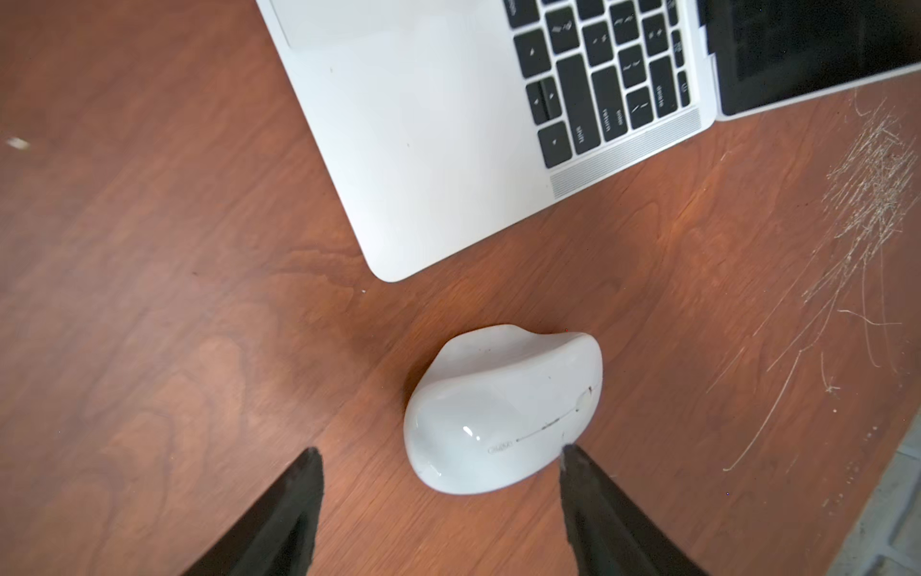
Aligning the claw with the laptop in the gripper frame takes 12 mm to the right and 89 mm up.
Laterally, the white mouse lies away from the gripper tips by 24 mm to the right.
